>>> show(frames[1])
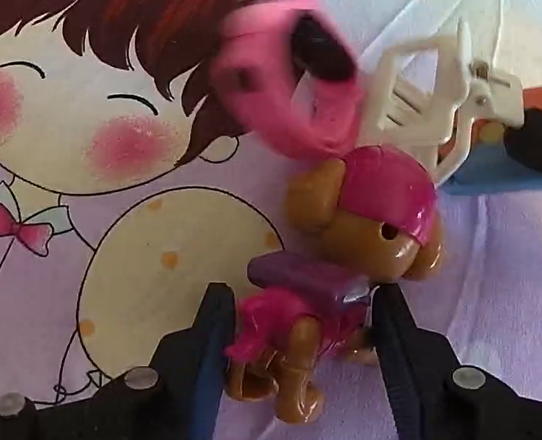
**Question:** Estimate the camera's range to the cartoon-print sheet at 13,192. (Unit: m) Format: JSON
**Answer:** {"result_m": 0.126}

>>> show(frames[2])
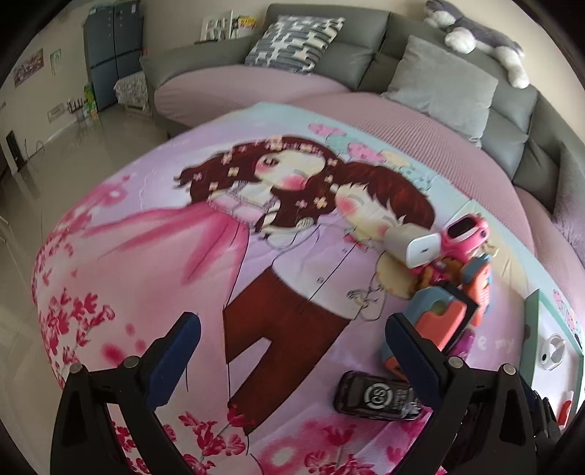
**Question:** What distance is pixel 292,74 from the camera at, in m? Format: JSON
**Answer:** {"result_m": 0.702}

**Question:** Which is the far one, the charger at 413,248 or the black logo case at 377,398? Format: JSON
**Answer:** {"result": "charger"}

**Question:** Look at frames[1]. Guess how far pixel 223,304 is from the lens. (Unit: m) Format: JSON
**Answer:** {"result_m": 0.106}

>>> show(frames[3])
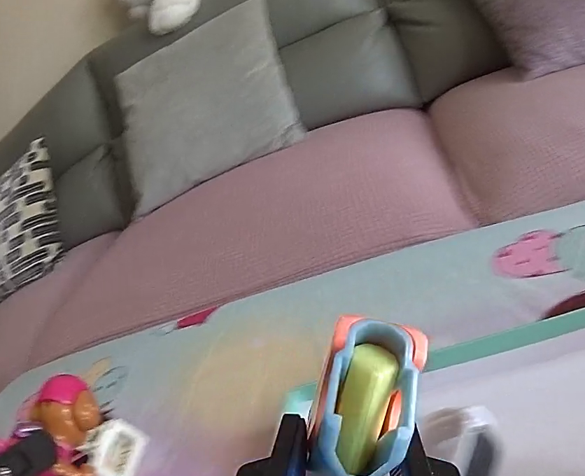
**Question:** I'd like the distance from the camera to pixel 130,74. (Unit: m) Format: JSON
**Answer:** {"result_m": 0.953}

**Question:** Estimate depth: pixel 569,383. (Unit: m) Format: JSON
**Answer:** {"result_m": 0.190}

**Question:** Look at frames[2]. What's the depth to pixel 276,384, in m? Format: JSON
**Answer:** {"result_m": 0.136}

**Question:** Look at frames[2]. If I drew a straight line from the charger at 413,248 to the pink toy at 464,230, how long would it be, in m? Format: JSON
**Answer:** {"result_m": 0.102}

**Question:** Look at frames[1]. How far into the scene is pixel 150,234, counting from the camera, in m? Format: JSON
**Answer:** {"result_m": 0.131}

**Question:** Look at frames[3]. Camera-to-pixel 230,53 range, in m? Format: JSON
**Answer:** {"result_m": 0.850}

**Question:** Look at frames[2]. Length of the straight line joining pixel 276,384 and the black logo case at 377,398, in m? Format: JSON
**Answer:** {"result_m": 0.068}

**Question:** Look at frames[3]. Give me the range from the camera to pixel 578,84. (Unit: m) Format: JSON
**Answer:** {"result_m": 0.526}

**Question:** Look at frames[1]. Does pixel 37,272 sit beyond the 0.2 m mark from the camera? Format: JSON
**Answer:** {"result": false}

